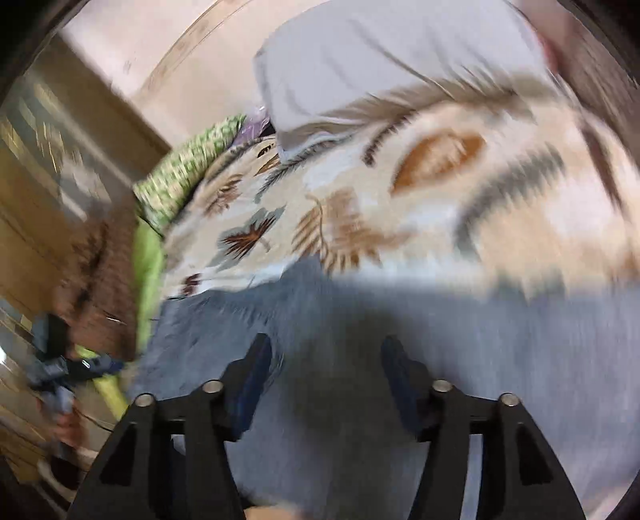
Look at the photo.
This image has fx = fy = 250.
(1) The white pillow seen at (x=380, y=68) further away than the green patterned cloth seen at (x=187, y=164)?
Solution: No
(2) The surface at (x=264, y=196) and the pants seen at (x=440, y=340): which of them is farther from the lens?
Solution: surface at (x=264, y=196)
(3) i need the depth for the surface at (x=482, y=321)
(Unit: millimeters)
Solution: 149
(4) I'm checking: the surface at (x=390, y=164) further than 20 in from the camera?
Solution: No
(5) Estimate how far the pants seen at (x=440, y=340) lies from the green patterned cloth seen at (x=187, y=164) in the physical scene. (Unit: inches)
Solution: 28.7
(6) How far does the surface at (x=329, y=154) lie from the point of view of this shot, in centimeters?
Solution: 38.9
